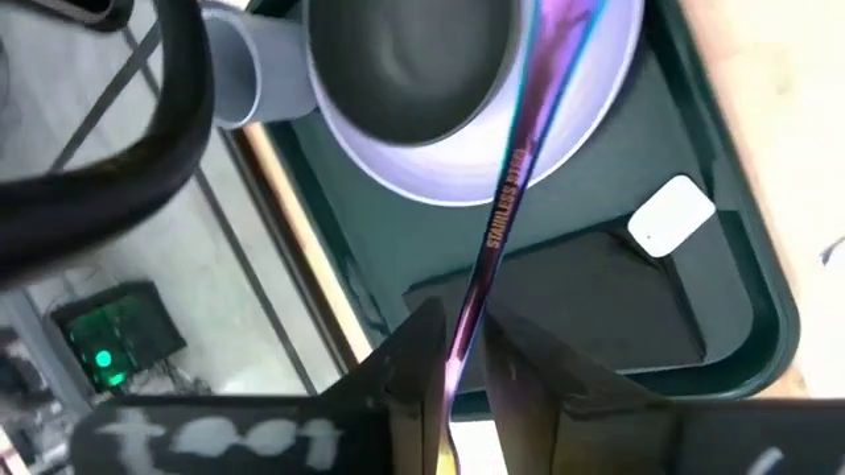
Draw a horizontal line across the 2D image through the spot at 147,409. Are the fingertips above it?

yes

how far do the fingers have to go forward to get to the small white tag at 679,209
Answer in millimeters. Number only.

179

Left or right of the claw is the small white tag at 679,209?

right

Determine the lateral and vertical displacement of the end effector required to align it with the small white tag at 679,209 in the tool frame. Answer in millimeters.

right 159, down 21

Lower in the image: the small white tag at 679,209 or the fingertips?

the fingertips

